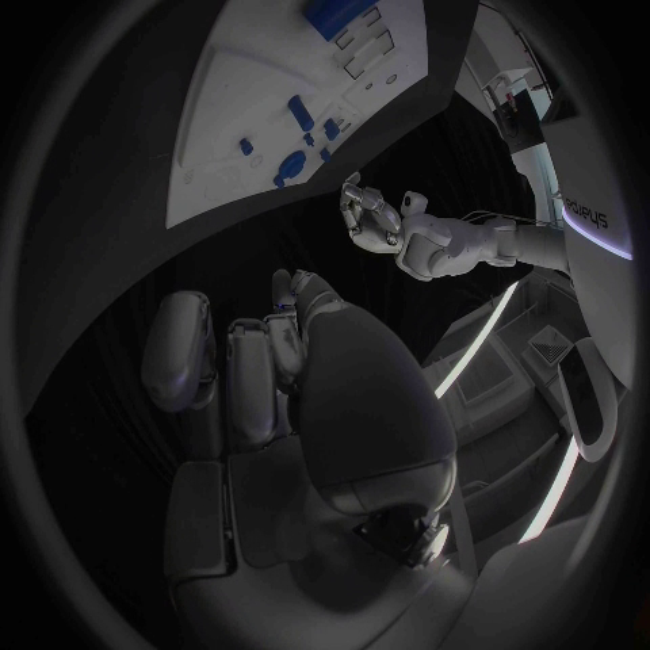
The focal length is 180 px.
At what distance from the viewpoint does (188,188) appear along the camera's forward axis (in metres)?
0.174

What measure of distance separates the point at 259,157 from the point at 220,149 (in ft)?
0.319

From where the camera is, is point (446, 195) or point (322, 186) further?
point (446, 195)

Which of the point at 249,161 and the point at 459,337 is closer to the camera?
the point at 249,161

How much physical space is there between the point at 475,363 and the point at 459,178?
5.781 ft

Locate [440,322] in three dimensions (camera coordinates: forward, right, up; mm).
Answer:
(1118, 847, 13)

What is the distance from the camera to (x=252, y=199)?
1.132 ft

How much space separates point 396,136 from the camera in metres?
0.479

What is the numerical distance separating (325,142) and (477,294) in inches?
54.21

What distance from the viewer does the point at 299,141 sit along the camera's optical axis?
0.257 metres

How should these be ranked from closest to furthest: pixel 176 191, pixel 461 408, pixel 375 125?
pixel 176 191
pixel 375 125
pixel 461 408

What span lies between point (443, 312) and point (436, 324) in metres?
0.084

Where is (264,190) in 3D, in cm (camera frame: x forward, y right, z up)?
(33.8, -11.9, 23.2)

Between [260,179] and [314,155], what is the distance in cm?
13.9

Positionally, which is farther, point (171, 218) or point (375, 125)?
point (375, 125)

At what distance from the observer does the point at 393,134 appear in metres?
0.459

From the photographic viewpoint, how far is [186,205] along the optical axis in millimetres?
196

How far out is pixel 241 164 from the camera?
0.213m

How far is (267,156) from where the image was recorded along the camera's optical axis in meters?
0.238

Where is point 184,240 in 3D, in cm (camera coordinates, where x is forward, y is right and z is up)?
(26.8, -25.2, 12.6)

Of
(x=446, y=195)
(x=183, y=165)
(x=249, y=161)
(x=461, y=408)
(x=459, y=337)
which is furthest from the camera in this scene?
(x=459, y=337)

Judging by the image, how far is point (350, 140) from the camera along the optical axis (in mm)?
365

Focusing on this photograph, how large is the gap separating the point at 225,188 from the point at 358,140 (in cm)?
37.1
